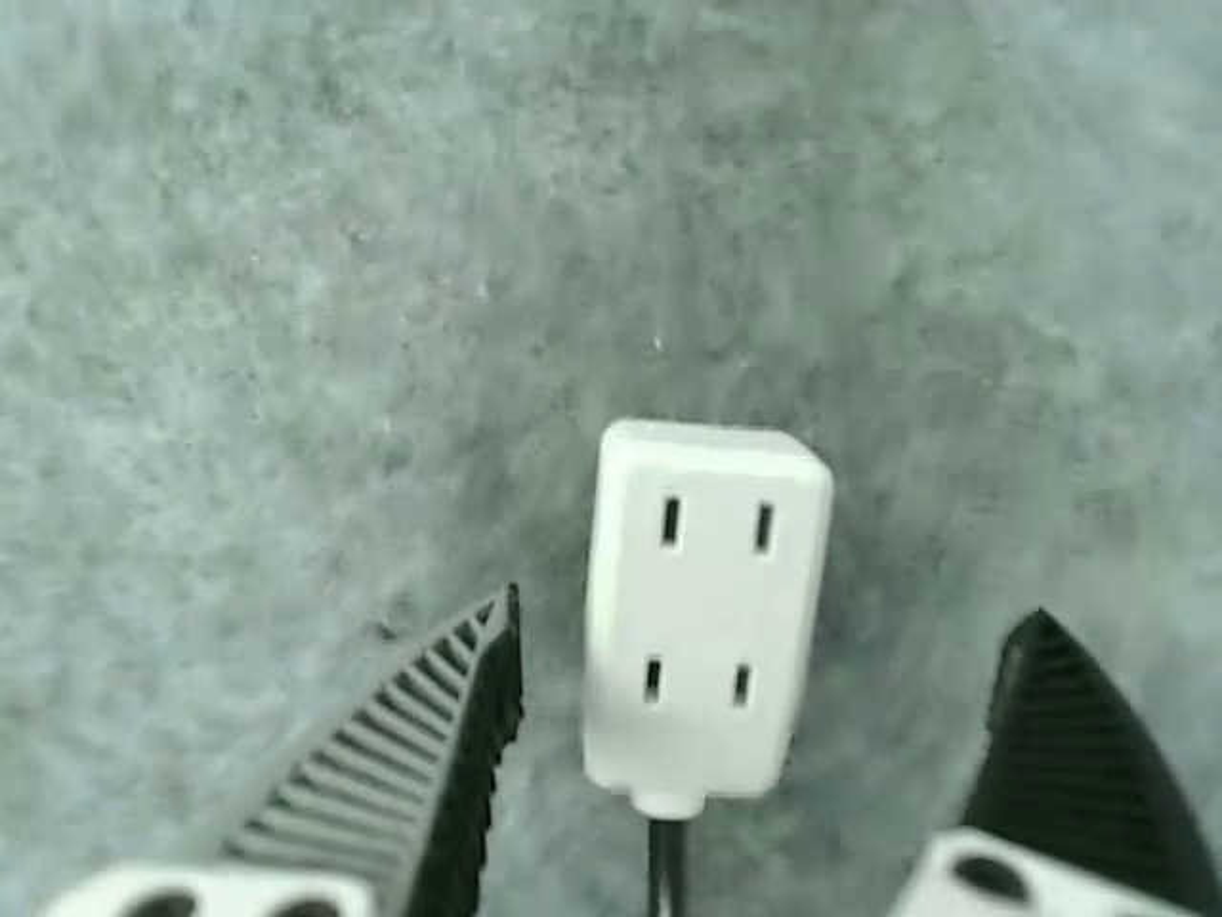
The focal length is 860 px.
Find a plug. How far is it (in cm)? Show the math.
Pixel: (711, 514)
Endpoints: (587, 613), (813, 634)
Apparent size = √((813 − 587)² + (634 − 613)²) = 227 px
Actual size ≈ 2.7 cm
Depth = focal length × actual size / apparent size = 860 × 2.7 / 227 = 10.2 cm
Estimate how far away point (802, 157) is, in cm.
11.7
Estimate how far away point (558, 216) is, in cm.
11.6
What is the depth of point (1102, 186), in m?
0.12
